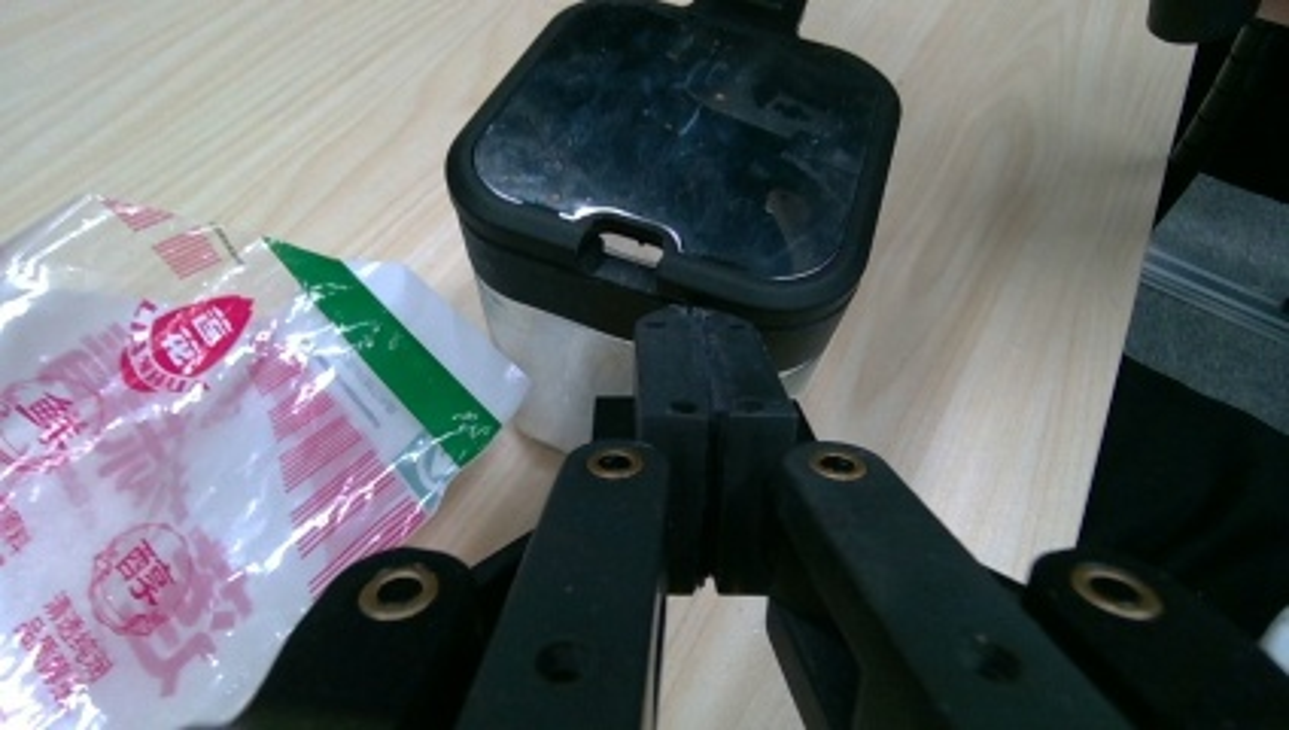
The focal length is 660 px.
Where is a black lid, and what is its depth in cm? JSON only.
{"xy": [685, 129], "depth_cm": 12.2}
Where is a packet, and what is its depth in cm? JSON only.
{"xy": [256, 396], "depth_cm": 14.6}
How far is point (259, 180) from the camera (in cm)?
22.9
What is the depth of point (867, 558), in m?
0.060
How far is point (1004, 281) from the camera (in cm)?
22.5
